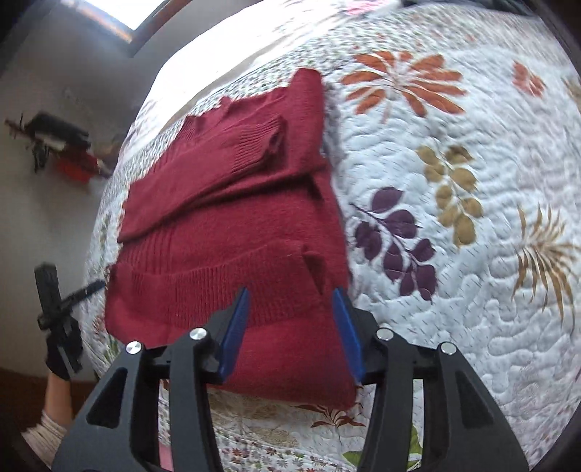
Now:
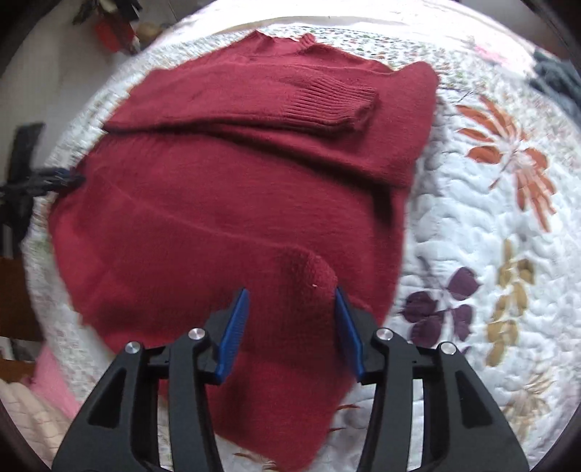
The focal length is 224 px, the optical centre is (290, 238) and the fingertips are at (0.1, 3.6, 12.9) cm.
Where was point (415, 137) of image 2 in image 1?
[311, 131]
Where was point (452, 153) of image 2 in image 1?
[345, 120]
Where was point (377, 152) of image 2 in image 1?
[293, 158]
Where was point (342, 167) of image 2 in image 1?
[278, 182]
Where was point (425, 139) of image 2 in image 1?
[320, 126]
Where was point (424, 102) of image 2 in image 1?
[310, 102]
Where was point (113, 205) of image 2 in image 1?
[154, 286]
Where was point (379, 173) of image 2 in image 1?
[297, 171]
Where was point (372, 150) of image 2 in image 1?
[290, 159]
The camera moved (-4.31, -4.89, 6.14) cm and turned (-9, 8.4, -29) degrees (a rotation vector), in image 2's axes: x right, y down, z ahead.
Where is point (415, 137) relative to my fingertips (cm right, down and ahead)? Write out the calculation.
Match in image 1: (311, 131)
Lens distortion: too large to triangulate
Depth by eye ≈ 14.0 cm
Right of the camera ≈ 9.6 cm
Down from the camera ≈ -7.8 cm
Offset = (right, down, depth) − fingertips = (9.6, -7.8, 14.0) − (0.1, 3.6, 12.9) = (9.5, -11.4, 1.1) cm
Between the fingers? no
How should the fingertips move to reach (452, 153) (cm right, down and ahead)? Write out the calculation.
Match in image 1: (345, 120)
Lens distortion: too large to triangulate
Depth by eye ≈ 13.9 cm
Right of the camera ≈ 13.3 cm
Down from the camera ≈ -7.1 cm
Offset = (right, down, depth) − fingertips = (13.3, -7.1, 13.9) − (0.1, 3.6, 12.9) = (13.2, -10.7, 1.0) cm
Between the fingers? no
